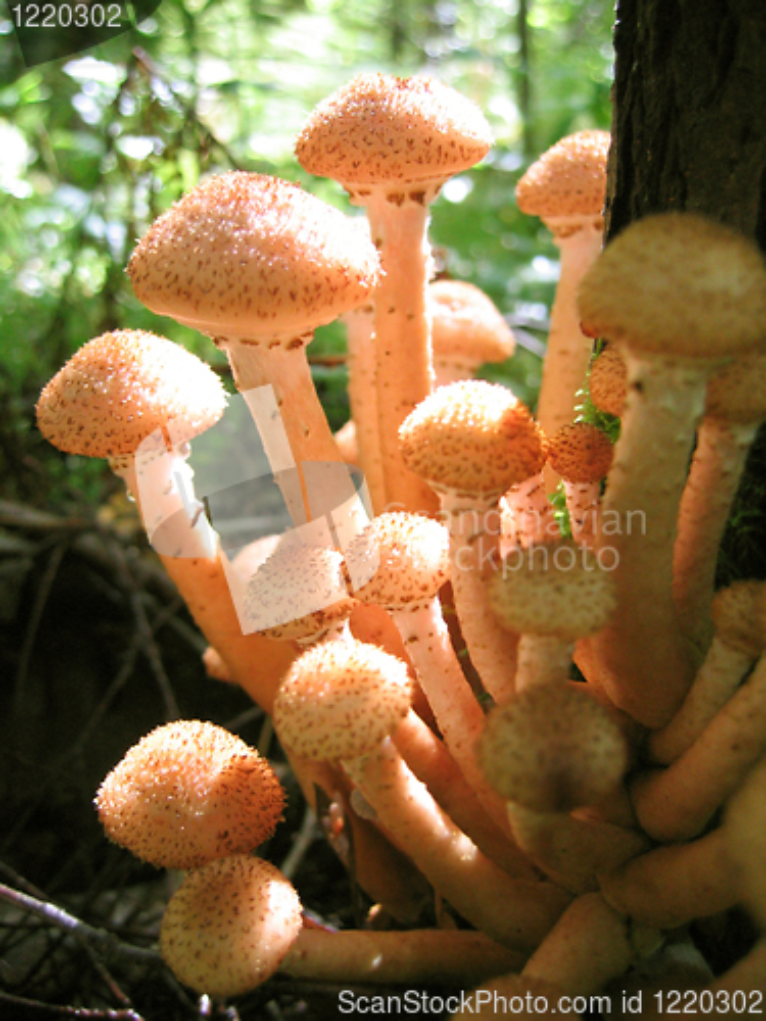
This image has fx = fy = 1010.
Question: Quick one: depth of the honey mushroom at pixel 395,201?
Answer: 20.8 cm

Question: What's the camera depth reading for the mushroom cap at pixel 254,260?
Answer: 16.7 cm

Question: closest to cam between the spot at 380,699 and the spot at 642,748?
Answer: the spot at 380,699

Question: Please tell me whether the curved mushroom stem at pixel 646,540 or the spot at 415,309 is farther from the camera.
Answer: the spot at 415,309

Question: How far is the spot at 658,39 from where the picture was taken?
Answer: 17.3 cm

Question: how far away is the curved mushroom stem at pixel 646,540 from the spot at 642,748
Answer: 4.4 cm

